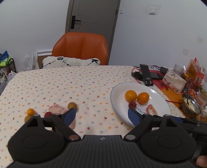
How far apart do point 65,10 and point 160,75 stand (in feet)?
5.169

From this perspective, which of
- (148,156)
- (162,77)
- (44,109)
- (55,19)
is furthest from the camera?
(55,19)

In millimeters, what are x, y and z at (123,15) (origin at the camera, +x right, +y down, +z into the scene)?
(350, -1206, 1272)

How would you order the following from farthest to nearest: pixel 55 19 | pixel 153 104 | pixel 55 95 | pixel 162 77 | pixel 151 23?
pixel 55 19 > pixel 151 23 > pixel 162 77 > pixel 153 104 > pixel 55 95

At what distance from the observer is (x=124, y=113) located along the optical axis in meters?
0.264

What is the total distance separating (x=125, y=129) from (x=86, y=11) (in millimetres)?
1687

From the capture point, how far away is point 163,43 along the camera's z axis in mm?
788

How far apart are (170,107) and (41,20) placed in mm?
1813

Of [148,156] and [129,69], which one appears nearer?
[148,156]

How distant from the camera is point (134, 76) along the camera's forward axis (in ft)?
1.595

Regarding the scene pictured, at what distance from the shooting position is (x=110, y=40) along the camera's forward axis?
1.677 metres

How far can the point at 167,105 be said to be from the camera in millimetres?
268

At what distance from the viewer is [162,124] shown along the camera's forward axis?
71 mm

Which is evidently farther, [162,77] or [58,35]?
[58,35]

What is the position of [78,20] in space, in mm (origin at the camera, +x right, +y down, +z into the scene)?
(-391, -1068, 1258)

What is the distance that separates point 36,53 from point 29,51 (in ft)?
0.527

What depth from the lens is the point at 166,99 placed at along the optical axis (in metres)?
0.355

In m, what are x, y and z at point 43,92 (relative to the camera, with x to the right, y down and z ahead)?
(-0.200, 0.021, 0.283)

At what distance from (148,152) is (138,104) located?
0.281 meters

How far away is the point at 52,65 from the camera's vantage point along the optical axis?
0.641 m

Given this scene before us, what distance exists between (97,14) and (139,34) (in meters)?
0.812

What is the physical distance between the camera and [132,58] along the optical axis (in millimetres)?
1286

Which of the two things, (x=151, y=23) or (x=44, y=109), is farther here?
(x=151, y=23)
